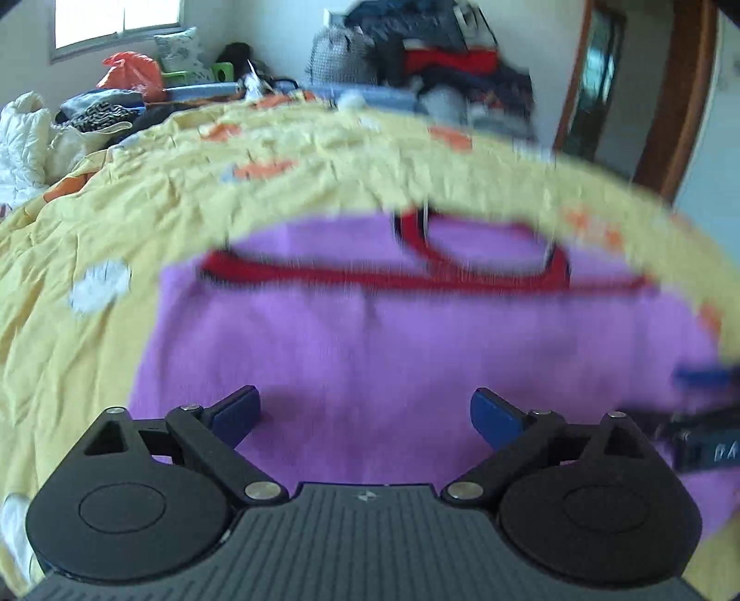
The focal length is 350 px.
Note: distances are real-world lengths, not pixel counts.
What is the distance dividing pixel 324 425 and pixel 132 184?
375 millimetres

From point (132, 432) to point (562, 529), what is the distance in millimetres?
102

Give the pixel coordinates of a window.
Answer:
(115, 20)

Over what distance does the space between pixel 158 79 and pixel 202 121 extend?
2.998 feet

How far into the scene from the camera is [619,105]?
2.489m

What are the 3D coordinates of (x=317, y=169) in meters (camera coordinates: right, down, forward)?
(-0.055, -0.164, 0.378)

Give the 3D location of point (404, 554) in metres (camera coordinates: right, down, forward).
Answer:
(0.006, 0.039, 0.045)

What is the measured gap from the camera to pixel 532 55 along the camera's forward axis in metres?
1.596

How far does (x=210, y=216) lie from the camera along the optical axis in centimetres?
29.1

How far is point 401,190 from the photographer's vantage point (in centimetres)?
36.4

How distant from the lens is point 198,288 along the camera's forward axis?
8.01 inches

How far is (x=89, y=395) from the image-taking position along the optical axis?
152 millimetres

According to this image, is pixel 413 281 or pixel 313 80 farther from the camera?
pixel 313 80

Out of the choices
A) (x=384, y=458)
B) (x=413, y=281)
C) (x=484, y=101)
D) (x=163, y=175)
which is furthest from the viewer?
(x=484, y=101)

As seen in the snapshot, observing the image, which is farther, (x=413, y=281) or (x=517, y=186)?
(x=517, y=186)

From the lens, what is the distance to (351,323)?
0.642 ft

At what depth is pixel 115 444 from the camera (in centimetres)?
7.4

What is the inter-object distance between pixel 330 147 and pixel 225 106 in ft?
1.165
